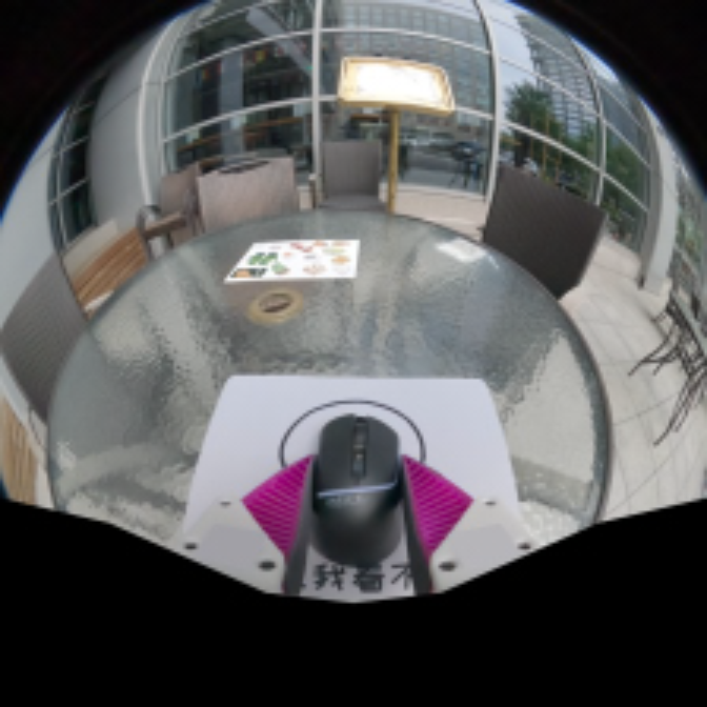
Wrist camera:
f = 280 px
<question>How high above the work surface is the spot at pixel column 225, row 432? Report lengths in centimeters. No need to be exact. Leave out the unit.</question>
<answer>0</answer>
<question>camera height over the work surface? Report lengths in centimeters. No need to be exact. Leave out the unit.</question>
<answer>21</answer>
